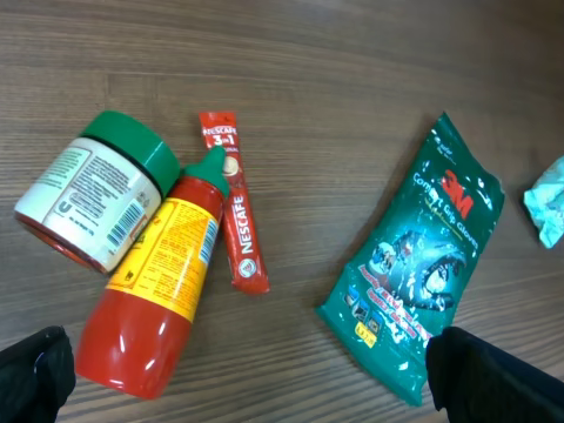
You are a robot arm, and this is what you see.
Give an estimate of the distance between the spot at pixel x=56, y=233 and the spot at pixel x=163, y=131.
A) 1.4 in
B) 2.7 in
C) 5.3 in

C)

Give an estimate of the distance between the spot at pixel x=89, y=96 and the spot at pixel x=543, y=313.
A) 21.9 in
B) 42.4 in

A)

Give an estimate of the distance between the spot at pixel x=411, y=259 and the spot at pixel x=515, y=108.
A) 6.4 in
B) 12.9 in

B)

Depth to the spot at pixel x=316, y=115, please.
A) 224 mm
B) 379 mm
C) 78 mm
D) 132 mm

B)

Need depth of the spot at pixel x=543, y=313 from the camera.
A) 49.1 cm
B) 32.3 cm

A)

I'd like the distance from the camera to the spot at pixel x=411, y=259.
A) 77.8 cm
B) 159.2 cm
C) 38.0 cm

C)

